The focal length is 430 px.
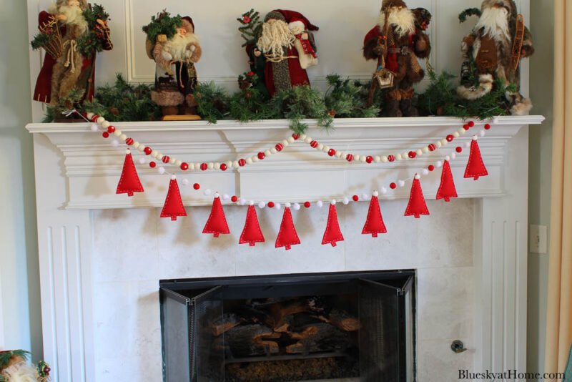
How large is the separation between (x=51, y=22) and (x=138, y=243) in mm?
828

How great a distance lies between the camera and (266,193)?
158 cm

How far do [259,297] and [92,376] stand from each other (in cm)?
69

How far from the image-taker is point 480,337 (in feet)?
5.79

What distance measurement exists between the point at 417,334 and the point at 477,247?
441 millimetres

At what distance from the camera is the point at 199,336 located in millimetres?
1652

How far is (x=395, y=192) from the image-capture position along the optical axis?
1.64 meters

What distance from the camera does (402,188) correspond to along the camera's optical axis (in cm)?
163

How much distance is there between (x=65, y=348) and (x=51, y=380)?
5.2 inches

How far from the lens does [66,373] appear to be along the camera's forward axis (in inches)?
63.3

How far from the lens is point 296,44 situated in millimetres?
1527

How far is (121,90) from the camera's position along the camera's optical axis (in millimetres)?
1539

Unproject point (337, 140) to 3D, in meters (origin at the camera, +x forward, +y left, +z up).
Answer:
(1.54, -0.19, 0.18)

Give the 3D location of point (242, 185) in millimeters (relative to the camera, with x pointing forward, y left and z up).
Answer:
(1570, 159, 20)

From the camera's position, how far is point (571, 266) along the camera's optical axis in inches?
58.3

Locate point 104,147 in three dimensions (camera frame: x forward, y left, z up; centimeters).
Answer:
(151, 64, 16)

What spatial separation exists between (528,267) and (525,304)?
16 cm

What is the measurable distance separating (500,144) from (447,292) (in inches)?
25.1
